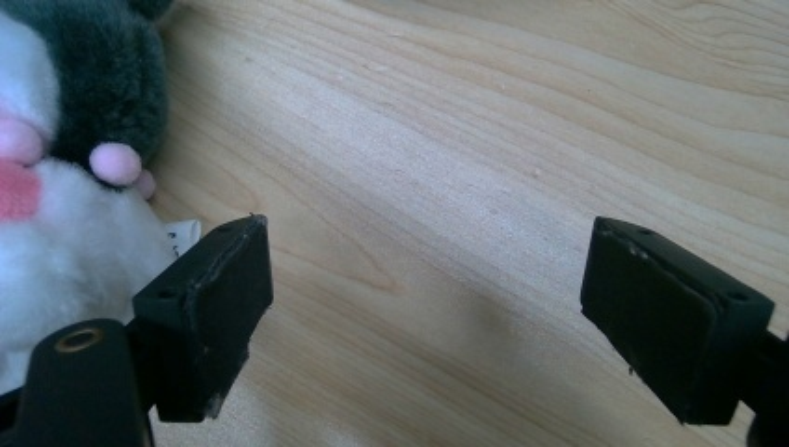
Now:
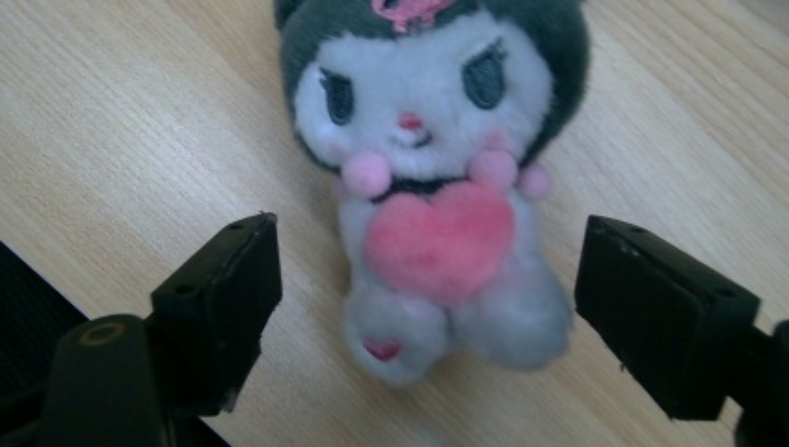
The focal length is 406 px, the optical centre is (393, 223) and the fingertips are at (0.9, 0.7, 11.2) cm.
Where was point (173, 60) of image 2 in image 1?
out of view
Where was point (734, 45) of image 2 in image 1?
[372, 38]
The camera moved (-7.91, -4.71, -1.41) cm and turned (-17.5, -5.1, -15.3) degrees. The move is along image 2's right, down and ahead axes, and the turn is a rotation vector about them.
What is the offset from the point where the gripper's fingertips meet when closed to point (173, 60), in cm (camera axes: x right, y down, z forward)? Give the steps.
Same point in image 1: out of view, so can't triangulate
Depth by eye ≈ 12.7 cm
Right of the camera = (x - centre x) × depth / focal length = (173 - 393) × 12.7 / 406 = -6.9 cm
Down from the camera = (y - centre y) × depth / focal length = (60 - 223) × 12.7 / 406 = -5.1 cm
From the fingertips = (right, down, depth) - fingertips = (-6.9, -5.1, 12.7) - (0.9, 0.7, 11.2) = (-7.8, -5.8, 1.5) cm
Would the fingertips close on that exact spot? no
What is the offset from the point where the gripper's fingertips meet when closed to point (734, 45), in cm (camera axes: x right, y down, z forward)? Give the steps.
Same point in image 1: (372, 38)
Lens distortion: small
Without the rotation = (372, 38) rotated by (17.5, 5.1, 15.3) degrees = (488, -136)
Disparity in x = 488 - 734 = -246 px
Pixels from centre = 488 - 393 = 95 px
Depth = (focal length × move right - pixels from centre × move ahead) / disparity = (406 × (-7.91) - 95 × (-1.41)) / (-246) = (-3211.46 - (-133.95)) / (-246) = -3077.51 / (-246) = 12.5 cm
Right of the camera = (x - centre x) × depth / focal length = (734 - 393) × 12.5 / 406 = 10.5 cm
Down from the camera = (y - centre y) × depth / focal length = (45 - 223) × 12.5 / 406 = -5.5 cm
From the fingertips = (right, down, depth) - fingertips = (10.5, -5.5, 12.5) - (0.9, 0.7, 11.2) = (9.6, -6.2, 1.3) cm
Would the fingertips close on that exact spot? no
